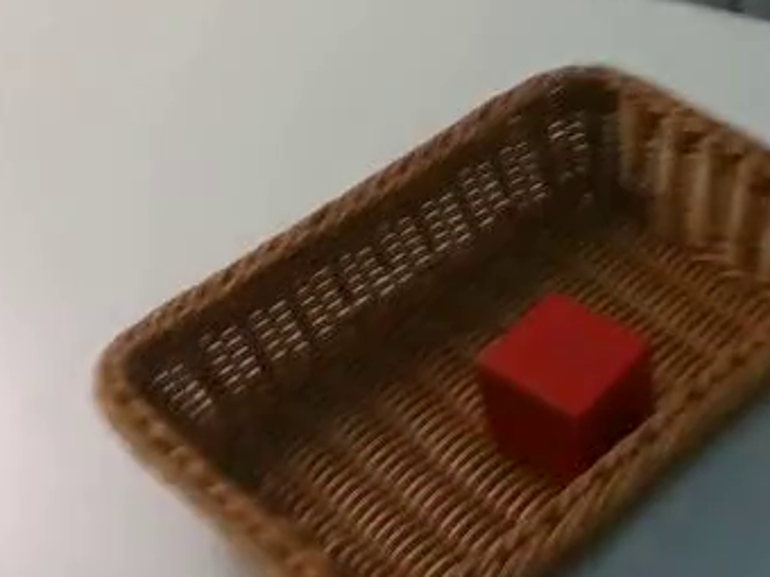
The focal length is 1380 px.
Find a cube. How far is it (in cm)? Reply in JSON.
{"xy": [562, 381], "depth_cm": 51.7}
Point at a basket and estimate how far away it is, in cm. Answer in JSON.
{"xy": [347, 256], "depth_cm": 60.1}
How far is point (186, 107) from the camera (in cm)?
76.0
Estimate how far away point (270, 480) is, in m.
0.559
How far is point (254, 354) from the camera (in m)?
0.580
